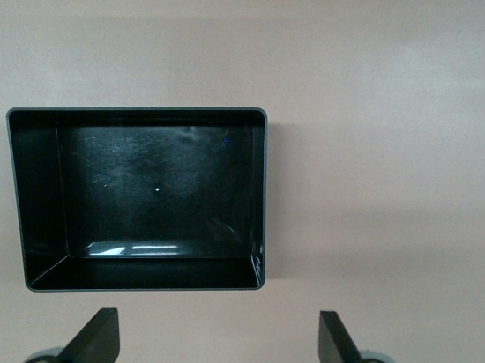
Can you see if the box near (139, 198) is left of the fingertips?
yep
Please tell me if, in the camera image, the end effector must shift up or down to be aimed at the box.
up
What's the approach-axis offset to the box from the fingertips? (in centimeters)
about 37.8 centimetres
